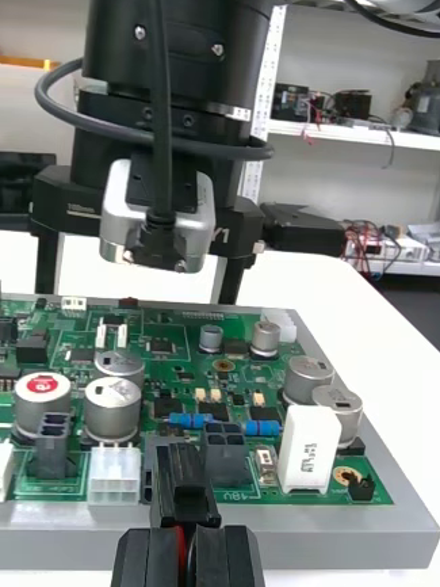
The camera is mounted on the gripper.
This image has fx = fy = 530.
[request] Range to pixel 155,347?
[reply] 234 mm
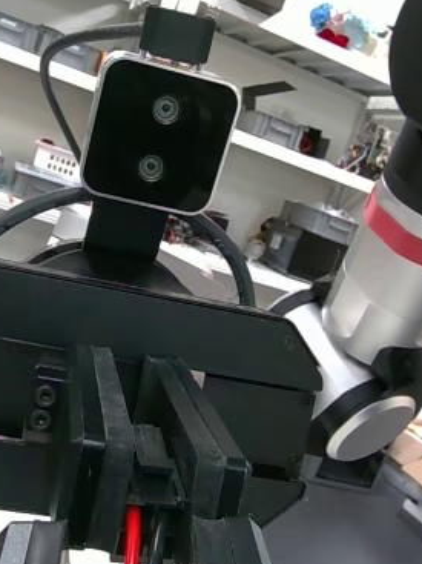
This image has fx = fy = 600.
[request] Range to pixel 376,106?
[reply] 3106 mm
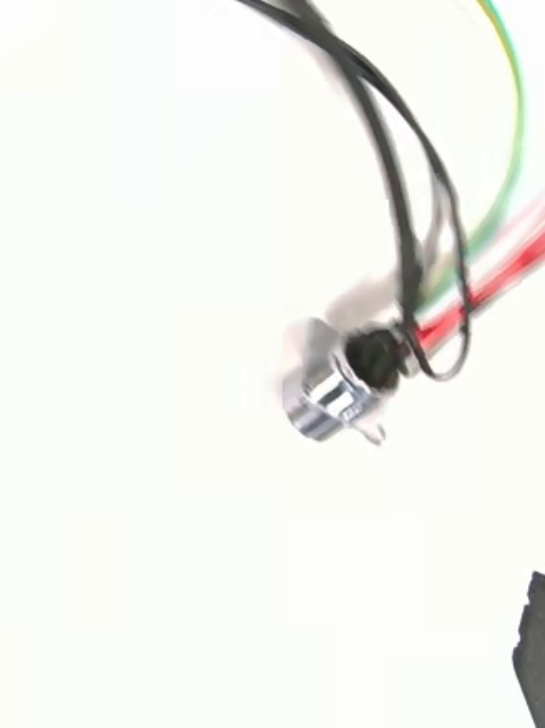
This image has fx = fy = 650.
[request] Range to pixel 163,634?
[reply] 255 mm
